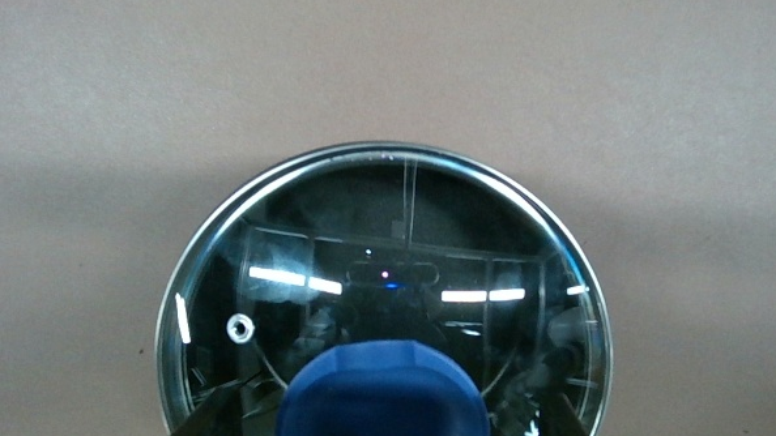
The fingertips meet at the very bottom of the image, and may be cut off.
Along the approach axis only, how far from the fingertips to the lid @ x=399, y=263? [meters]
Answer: 0.03 meters.
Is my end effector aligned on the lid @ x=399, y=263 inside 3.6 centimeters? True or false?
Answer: False.
